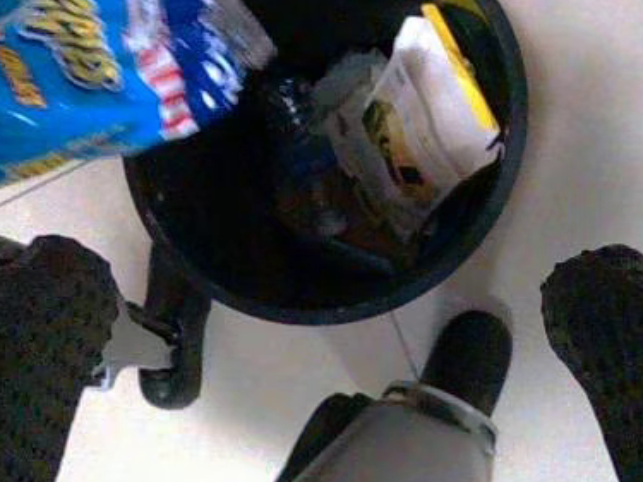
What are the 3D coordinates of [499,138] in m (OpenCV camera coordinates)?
(0.123, -0.072, 0.486)

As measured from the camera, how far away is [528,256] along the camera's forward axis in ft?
2.005

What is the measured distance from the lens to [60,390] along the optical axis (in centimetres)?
8.5

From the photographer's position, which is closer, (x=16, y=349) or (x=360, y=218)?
(x=16, y=349)

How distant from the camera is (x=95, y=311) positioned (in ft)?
0.321

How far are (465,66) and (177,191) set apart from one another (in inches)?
8.94

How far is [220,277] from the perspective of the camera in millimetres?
493

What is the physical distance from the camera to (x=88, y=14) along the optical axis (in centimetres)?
20.3

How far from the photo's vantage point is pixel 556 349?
0.356 feet

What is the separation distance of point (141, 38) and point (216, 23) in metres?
0.027

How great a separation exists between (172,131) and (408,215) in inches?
15.81

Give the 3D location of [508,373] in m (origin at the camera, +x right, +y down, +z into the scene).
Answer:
(0.162, 0.115, 0.619)

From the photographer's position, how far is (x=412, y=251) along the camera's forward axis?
627mm

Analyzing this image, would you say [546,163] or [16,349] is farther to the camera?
[546,163]

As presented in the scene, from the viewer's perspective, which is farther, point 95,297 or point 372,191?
point 372,191

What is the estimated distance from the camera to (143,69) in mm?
207

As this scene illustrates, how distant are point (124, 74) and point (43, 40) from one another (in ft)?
0.084
